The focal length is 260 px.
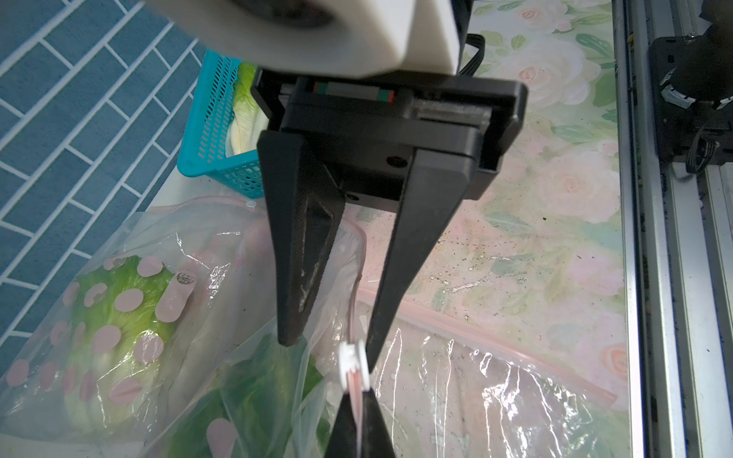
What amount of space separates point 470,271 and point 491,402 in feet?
0.400

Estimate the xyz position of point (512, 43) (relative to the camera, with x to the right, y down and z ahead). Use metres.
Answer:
(0.255, -0.313, 0.424)

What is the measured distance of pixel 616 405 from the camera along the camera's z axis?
0.223m

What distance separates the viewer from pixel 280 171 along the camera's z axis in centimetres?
9.3

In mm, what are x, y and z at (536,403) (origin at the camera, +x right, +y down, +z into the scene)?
(163, 135, 234)

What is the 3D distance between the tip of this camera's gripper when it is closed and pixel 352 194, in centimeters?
8.0

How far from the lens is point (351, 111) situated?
0.274ft

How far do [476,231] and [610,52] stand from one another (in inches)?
13.40

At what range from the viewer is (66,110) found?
0.358 meters

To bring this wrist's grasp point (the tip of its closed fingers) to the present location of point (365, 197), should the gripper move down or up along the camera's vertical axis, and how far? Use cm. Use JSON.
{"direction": "up", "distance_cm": 7.2}

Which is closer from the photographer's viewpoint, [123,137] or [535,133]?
[535,133]

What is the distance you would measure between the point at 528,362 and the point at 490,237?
12.8 cm

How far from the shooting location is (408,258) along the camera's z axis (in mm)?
83

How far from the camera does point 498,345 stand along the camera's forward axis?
0.258 m

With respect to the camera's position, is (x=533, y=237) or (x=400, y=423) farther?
(x=533, y=237)

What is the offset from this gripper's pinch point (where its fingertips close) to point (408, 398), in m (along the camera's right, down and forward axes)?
(0.050, 0.093, 0.161)

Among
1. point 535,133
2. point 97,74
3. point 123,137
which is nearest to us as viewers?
point 535,133

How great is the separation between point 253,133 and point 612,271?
0.449 m

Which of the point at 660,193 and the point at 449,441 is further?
the point at 660,193

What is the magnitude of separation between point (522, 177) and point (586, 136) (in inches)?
3.90

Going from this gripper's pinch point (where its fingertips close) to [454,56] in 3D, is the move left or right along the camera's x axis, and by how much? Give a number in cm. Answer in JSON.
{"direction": "right", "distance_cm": 2.8}

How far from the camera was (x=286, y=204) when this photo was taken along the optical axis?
94 millimetres

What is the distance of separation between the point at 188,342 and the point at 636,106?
2.136 feet

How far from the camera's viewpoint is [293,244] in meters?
0.097

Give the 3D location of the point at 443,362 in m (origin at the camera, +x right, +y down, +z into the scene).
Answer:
(0.087, 0.113, 0.263)

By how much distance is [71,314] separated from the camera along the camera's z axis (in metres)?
0.276

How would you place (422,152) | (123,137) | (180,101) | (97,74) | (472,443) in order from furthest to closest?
(180,101) → (123,137) → (97,74) → (472,443) → (422,152)
